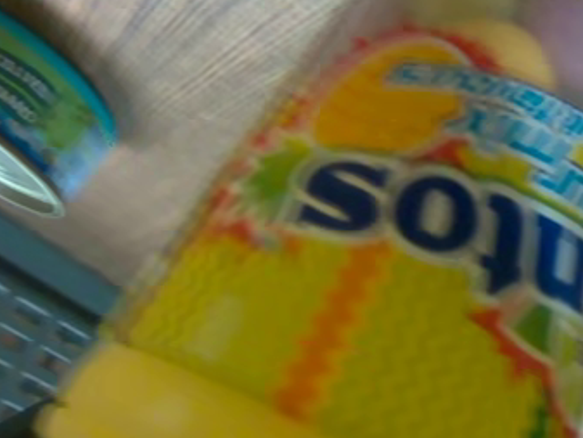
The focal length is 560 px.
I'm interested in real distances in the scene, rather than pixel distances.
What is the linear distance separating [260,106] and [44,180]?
0.079 m

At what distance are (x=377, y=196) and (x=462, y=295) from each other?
1.4 centimetres

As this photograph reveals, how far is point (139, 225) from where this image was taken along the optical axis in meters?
0.308

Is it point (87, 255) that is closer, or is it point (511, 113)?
point (511, 113)

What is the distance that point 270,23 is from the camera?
4.76 inches

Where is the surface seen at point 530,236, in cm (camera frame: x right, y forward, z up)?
(2.6, 5.9, -0.2)

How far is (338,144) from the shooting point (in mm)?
66

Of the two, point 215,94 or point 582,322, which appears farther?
point 215,94

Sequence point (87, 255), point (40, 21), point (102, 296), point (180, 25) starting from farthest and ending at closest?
1. point (102, 296)
2. point (87, 255)
3. point (40, 21)
4. point (180, 25)

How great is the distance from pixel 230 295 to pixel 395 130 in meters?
0.026

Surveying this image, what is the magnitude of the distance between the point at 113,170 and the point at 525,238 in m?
0.219

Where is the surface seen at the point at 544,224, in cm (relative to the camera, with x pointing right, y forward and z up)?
(2.8, 6.0, -0.1)

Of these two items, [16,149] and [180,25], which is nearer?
[180,25]

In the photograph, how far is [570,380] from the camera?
0.057m

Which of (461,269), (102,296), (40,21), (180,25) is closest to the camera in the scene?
(461,269)

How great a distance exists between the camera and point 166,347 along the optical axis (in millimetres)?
61

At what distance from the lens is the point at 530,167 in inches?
2.43

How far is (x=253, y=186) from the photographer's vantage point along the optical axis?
2.71 inches

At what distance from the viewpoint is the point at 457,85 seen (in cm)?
6.6

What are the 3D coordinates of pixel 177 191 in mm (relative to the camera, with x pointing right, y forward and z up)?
(-45, 234, 11)

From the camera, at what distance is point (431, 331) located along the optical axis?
55mm

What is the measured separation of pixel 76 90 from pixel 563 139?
158 millimetres
